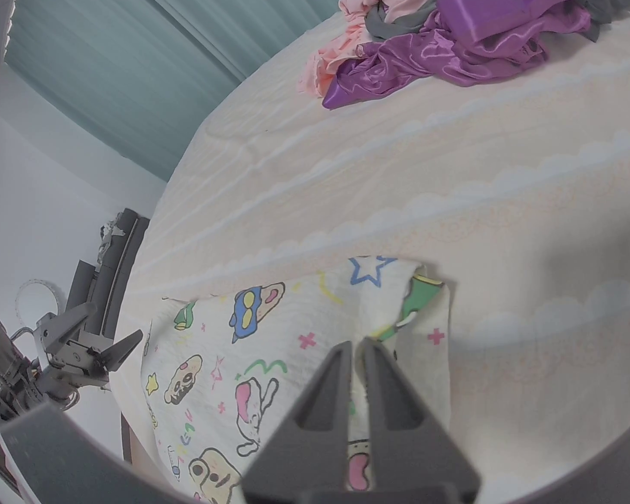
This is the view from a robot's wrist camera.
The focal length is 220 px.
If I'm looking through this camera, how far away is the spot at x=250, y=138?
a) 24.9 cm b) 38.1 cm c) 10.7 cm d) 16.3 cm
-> b) 38.1 cm
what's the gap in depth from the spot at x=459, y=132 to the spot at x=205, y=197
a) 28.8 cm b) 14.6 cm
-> a) 28.8 cm
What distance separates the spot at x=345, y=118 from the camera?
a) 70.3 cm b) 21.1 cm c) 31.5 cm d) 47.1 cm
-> b) 21.1 cm
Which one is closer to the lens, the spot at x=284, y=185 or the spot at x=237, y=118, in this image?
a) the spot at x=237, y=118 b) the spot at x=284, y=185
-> b) the spot at x=284, y=185
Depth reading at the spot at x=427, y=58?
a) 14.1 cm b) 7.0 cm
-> a) 14.1 cm
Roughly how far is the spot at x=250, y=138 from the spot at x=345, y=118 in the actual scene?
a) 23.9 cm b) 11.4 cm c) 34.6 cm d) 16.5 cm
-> a) 23.9 cm
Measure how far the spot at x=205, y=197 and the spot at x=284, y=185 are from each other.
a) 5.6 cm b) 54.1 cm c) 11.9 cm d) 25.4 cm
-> d) 25.4 cm
